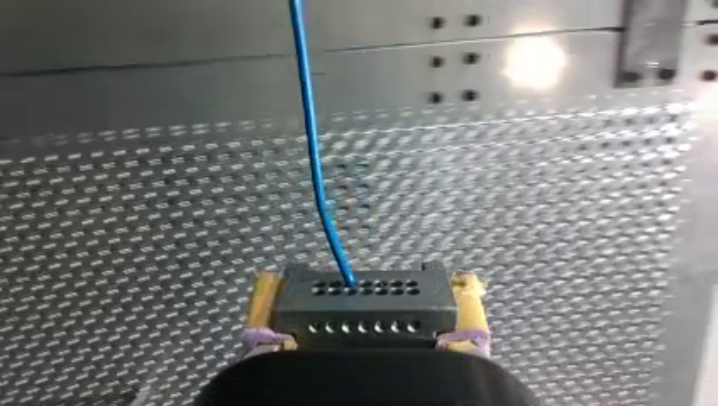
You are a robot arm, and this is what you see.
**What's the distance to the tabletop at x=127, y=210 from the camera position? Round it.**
Depth: 46 centimetres.

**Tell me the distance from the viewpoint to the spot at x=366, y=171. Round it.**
Depth: 46 centimetres.

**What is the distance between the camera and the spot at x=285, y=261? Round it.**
The camera is 48 centimetres from the spot at x=285, y=261.

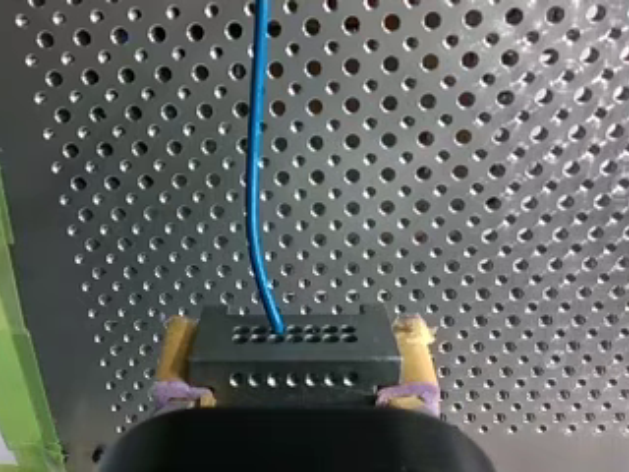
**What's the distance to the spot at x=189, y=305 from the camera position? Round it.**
Depth: 36 centimetres.

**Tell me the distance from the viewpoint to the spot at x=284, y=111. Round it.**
Depth: 31 centimetres.

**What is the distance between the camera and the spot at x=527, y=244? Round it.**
The camera is 34 centimetres from the spot at x=527, y=244.

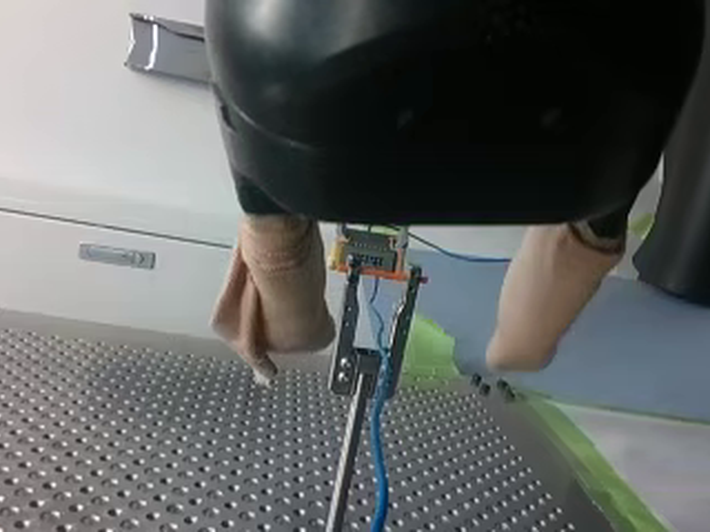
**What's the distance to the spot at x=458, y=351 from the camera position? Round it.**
Depth: 84 centimetres.

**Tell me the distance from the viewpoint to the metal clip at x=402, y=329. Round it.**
Depth: 31 centimetres.

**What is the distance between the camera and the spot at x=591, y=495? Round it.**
The camera is 50 centimetres from the spot at x=591, y=495.

